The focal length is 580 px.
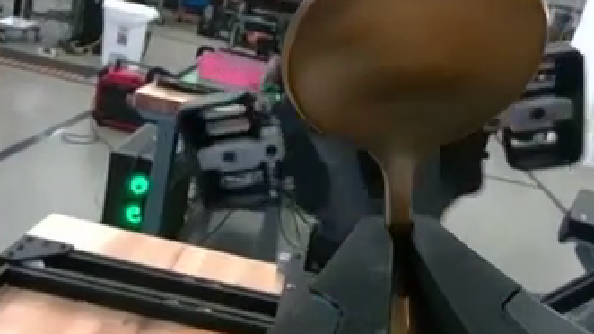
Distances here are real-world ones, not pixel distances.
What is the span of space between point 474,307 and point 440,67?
38 millimetres

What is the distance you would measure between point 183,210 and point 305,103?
2285mm

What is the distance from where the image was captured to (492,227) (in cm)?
353.4

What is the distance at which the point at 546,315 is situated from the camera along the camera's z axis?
0.218ft

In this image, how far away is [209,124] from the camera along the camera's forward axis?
27.5 centimetres

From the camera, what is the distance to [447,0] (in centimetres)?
8.4

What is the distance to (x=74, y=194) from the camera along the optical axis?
3.00 metres

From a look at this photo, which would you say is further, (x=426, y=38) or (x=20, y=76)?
(x=20, y=76)

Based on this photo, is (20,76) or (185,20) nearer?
(20,76)

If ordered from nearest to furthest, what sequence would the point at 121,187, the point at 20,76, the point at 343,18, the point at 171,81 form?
the point at 343,18, the point at 171,81, the point at 121,187, the point at 20,76

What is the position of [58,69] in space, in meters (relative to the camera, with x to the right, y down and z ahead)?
(-2.056, -0.852, 5.168)

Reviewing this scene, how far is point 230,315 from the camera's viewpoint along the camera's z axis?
68.0 cm

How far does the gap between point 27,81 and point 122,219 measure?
2.99 m

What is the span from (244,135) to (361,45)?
19.0 centimetres

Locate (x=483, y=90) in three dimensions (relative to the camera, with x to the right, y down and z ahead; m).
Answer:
(0.030, -0.012, 0.091)

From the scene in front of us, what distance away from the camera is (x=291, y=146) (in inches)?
10.11

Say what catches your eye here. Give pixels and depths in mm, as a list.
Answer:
- gold spoon [411,43]: 88 mm

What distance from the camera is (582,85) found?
0.24 metres
